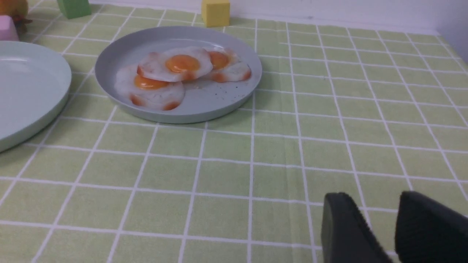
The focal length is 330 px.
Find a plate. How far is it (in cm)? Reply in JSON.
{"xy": [213, 99], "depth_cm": 36.6}
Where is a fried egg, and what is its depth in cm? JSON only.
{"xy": [158, 95], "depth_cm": 35.5}
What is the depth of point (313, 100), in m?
0.383
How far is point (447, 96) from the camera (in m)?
0.413
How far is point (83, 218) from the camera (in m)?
0.251
